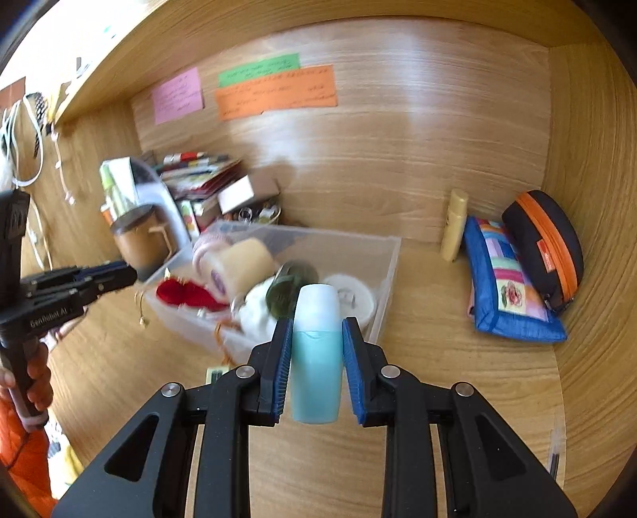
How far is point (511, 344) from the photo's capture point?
20.0 centimetres

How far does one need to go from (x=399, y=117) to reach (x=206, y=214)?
32.2cm

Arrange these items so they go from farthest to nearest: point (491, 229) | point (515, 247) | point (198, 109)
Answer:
point (198, 109), point (491, 229), point (515, 247)

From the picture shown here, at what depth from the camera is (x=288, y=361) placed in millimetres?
96

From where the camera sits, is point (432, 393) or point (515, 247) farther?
point (515, 247)

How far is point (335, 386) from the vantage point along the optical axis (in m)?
0.10

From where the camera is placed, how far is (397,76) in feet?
0.78

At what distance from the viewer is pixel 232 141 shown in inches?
14.71

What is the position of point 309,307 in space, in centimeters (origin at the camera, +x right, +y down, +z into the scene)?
(-0.3, 2.1, 12.0)

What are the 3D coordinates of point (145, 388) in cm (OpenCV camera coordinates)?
(-19.3, 14.1, 20.4)

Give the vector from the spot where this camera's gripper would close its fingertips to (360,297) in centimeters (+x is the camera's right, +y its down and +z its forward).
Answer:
(4.4, -0.4, 11.2)

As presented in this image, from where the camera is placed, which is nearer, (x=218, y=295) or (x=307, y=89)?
(x=218, y=295)

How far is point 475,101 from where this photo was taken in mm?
216

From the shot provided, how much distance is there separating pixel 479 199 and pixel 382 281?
200 millimetres

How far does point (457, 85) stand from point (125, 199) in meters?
0.56

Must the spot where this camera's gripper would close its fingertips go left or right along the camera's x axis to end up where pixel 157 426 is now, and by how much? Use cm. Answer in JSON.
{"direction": "left", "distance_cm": 4.4}

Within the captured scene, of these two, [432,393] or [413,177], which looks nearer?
[432,393]

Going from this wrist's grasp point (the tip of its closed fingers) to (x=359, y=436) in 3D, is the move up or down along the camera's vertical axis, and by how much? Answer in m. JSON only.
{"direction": "down", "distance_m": 0.106}

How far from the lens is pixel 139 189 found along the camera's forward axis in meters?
0.34

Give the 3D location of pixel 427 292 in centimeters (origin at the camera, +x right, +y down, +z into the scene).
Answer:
(14.2, 3.5, 28.7)

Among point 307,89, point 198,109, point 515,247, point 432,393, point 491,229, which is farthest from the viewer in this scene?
point 198,109

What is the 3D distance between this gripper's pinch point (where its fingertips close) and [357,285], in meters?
0.13

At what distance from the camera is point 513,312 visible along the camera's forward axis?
17.6cm

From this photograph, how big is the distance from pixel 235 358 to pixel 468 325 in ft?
0.82

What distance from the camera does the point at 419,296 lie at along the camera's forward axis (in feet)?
0.93

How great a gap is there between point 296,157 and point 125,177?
27.2 centimetres

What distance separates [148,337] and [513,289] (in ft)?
1.43
